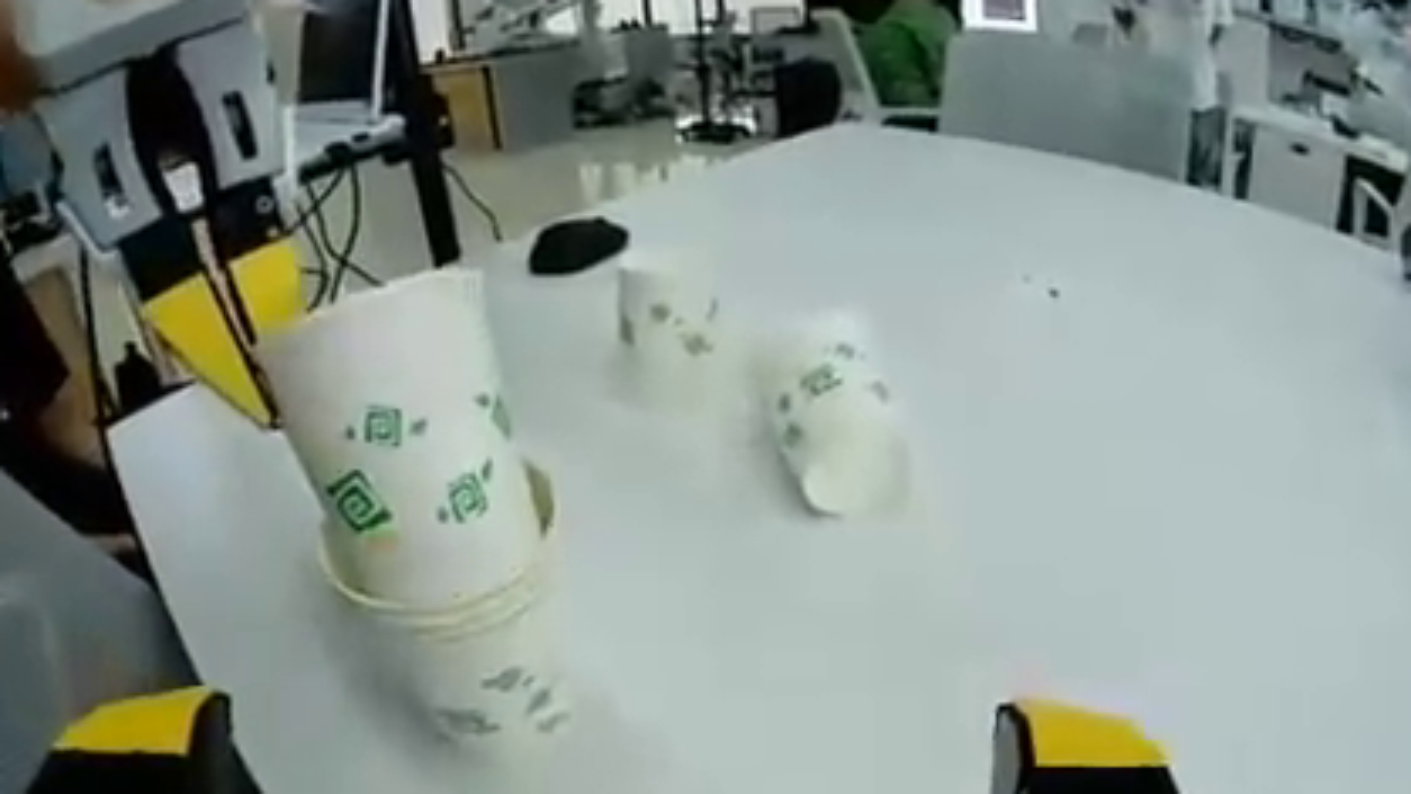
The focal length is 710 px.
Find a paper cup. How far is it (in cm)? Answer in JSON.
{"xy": [396, 427], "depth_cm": 16.9}
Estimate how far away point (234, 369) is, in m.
0.175
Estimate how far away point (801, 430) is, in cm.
31.3
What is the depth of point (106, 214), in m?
0.166
